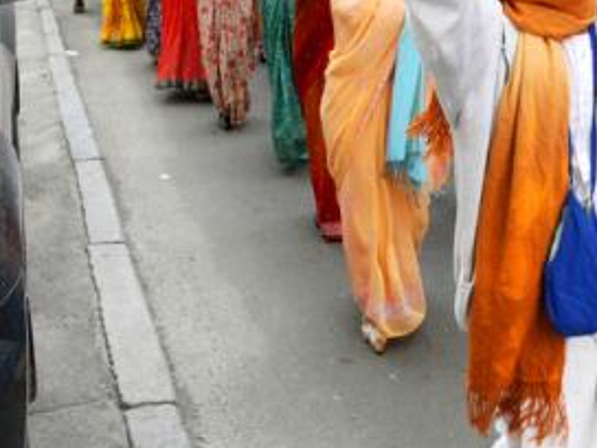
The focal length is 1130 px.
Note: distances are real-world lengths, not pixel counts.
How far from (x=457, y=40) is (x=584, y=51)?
0.32 metres

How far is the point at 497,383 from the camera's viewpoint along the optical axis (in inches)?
87.8

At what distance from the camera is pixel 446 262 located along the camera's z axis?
5.05 metres

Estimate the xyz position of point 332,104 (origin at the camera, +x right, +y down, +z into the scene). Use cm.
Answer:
(13, -46, 434)

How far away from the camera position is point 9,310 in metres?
2.15

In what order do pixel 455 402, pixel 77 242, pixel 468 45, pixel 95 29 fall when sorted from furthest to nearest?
pixel 95 29 > pixel 77 242 > pixel 455 402 > pixel 468 45

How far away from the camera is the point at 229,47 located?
7305 millimetres

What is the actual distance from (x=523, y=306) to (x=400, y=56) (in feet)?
7.45

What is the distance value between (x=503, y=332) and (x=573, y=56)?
0.56m

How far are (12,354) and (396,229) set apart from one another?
2.35 metres

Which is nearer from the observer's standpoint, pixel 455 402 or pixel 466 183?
pixel 466 183

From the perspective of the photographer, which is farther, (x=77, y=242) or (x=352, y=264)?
(x=77, y=242)

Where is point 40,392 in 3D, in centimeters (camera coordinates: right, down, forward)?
(-82, 54, 382)

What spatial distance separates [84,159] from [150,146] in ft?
2.16

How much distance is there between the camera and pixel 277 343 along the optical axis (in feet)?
13.9

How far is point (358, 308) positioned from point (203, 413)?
0.97 m

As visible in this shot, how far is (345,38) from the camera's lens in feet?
14.2

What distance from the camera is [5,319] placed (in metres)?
2.12

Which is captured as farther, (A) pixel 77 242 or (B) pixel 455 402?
(A) pixel 77 242

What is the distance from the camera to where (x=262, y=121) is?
7.74 m

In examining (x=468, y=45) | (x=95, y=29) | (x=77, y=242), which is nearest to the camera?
(x=468, y=45)

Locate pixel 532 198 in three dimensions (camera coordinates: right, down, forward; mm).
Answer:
(439, -47, 2086)

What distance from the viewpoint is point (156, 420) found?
357cm
